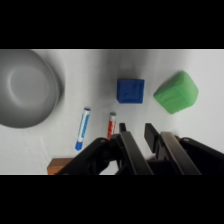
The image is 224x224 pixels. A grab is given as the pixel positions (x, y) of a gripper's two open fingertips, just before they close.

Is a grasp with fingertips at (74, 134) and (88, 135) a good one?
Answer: Yes

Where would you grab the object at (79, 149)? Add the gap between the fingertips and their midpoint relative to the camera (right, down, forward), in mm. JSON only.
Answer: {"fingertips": [[75, 128], [89, 131]], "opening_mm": 39, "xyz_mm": [-85, 47, 347]}

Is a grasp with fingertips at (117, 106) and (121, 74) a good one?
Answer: Yes

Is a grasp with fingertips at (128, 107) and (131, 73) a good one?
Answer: Yes

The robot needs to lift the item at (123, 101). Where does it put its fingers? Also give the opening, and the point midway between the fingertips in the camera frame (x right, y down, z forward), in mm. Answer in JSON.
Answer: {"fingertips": [[129, 75], [129, 105]], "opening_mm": 77, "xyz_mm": [43, -59, 312]}

